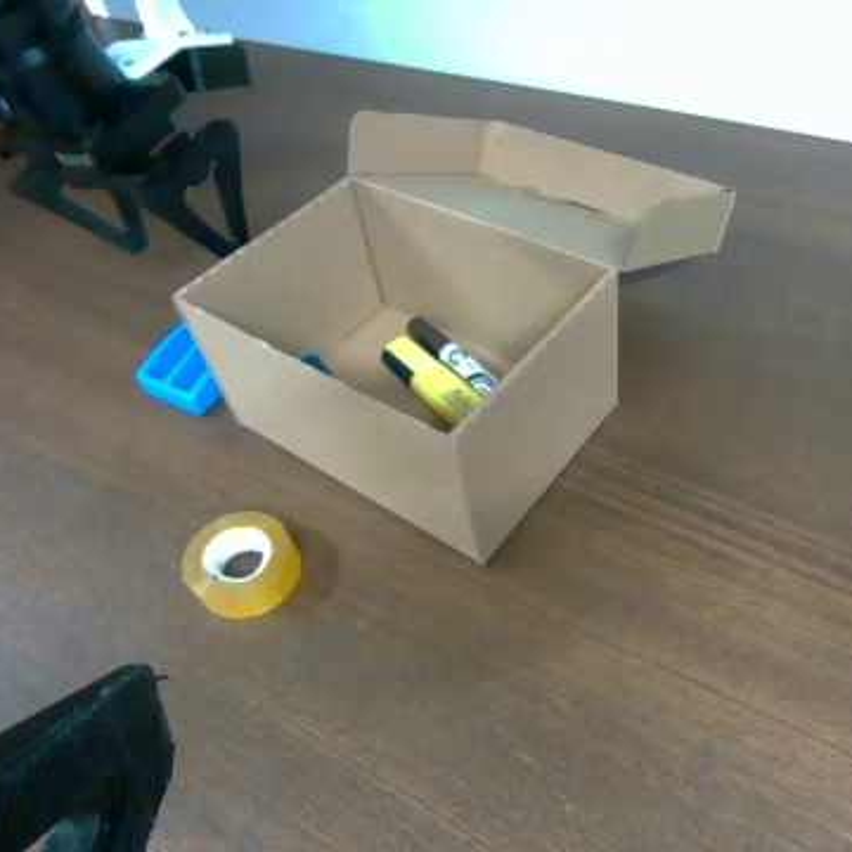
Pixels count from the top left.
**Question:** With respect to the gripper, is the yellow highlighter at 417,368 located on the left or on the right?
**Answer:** Confirmed: left.

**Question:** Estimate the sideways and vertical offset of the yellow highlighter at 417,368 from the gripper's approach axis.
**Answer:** Shift 7.9 cm left and 9.6 cm down.

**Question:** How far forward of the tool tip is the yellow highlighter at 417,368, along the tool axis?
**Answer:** Around 37.6 cm forward.

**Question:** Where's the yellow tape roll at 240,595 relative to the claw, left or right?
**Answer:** Left, I think.

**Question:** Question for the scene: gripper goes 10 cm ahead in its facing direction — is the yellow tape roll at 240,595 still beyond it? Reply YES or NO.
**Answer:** YES

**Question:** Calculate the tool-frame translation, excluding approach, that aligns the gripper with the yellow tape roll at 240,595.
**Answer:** The gripper should go 15.1 cm left and 16.5 cm down.

